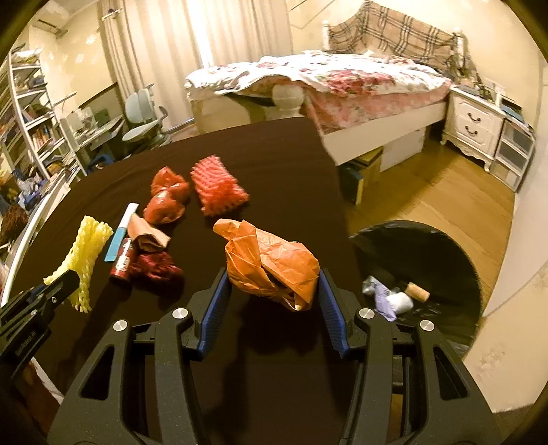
the orange paper wad size along longest axis	53 mm
the orange paper wad grasp width	34 mm
